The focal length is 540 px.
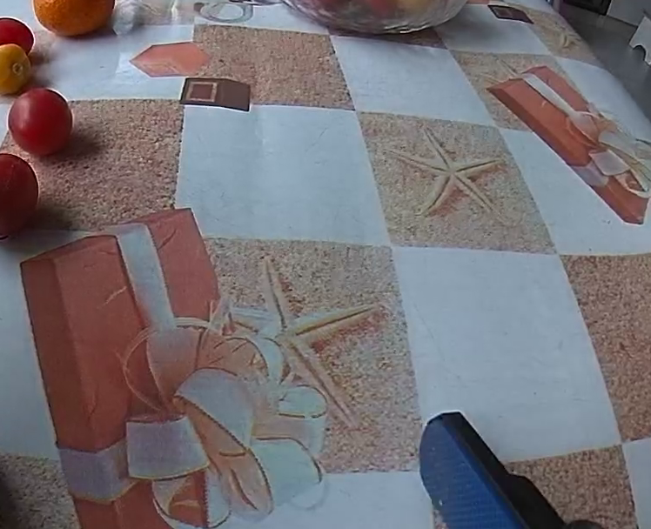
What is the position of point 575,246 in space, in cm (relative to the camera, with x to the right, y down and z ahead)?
(8.9, -0.6, 17.5)

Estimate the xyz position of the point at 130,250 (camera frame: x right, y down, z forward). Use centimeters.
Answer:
(-5.3, -0.4, 13.9)

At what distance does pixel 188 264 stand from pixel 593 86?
0.23m

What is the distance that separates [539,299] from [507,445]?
50 millimetres

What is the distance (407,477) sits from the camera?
0.12m

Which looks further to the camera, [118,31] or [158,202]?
[118,31]

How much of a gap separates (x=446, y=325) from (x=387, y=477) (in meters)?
0.05

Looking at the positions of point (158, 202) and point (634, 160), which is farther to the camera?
point (634, 160)

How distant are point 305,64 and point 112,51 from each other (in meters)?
0.08

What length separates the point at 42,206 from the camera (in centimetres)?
14.2

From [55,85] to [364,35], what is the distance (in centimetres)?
14.6

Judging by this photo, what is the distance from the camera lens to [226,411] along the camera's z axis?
11.7 cm

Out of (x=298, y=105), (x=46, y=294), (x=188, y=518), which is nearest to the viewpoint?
(x=188, y=518)

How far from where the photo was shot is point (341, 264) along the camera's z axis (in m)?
0.15

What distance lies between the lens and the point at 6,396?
10.5cm

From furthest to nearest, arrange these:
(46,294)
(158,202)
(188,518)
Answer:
(158,202) → (46,294) → (188,518)

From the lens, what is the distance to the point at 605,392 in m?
0.14

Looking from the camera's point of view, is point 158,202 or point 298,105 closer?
point 158,202

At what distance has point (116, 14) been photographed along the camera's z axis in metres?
0.23

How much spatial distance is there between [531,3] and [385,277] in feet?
0.89

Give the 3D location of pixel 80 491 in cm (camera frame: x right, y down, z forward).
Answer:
(-5.0, 4.9, 9.7)

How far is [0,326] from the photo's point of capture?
0.12 meters

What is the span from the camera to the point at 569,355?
0.478ft
